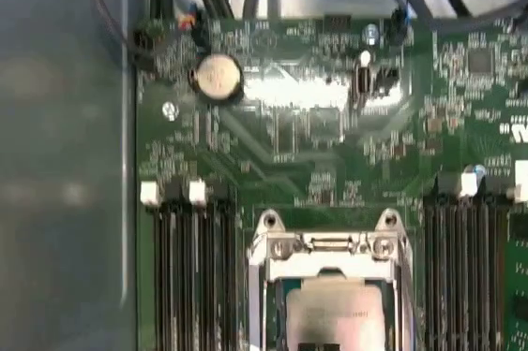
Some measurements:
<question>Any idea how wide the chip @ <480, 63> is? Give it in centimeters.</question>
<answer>1.2 centimeters</answer>
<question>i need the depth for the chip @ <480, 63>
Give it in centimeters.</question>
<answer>17.5 centimeters</answer>
